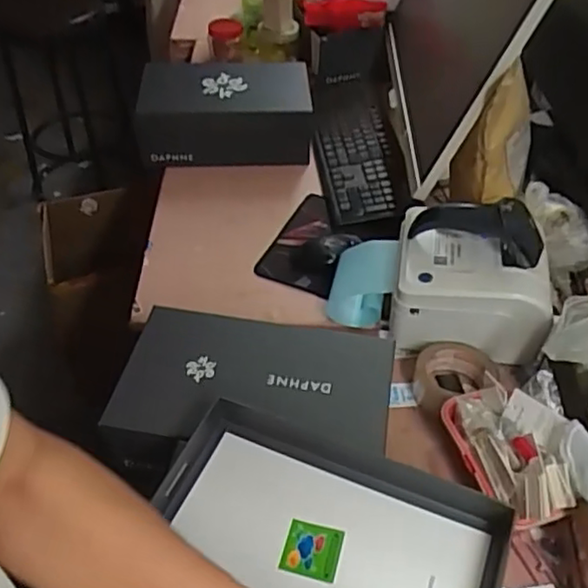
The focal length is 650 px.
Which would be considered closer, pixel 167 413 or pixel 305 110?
pixel 167 413

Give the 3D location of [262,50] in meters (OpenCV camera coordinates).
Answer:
(-0.064, -0.495, 1.329)

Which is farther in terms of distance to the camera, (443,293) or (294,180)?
(294,180)

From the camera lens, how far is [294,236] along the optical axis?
102.0 cm

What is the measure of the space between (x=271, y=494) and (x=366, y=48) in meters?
0.888

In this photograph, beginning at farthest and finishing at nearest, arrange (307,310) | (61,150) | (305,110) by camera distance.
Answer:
(61,150) > (305,110) > (307,310)

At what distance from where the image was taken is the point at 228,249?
40.10 inches

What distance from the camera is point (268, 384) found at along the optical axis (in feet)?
2.357

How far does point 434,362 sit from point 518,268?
0.516ft

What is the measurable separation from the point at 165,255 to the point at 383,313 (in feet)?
1.131

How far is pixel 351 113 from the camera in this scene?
116.9cm

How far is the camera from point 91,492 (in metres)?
0.404

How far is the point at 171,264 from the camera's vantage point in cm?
98.2

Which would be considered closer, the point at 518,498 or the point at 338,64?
the point at 518,498

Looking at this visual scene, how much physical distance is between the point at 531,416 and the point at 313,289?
36.8 centimetres

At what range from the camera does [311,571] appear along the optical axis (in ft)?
1.846

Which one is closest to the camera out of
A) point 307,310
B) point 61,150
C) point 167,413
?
point 167,413

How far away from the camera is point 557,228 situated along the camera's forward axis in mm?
927

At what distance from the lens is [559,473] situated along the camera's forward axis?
649mm

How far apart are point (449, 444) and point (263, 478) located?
26.1cm

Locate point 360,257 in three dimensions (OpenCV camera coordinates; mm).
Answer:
(95, -52, 921)

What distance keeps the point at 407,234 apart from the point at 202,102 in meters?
0.457

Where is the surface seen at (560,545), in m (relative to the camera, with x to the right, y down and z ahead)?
(0.276, 0.261, 0.665)
